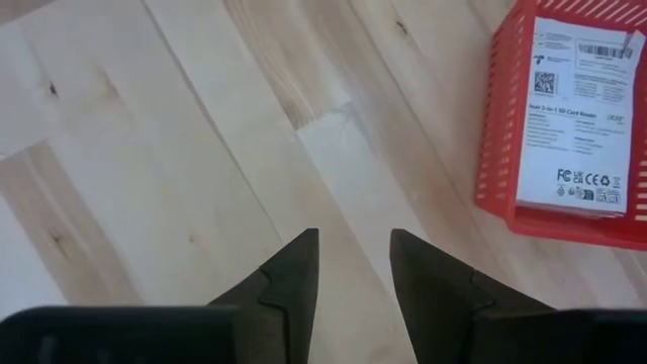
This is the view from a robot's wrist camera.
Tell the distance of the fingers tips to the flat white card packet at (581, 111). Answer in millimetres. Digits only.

186

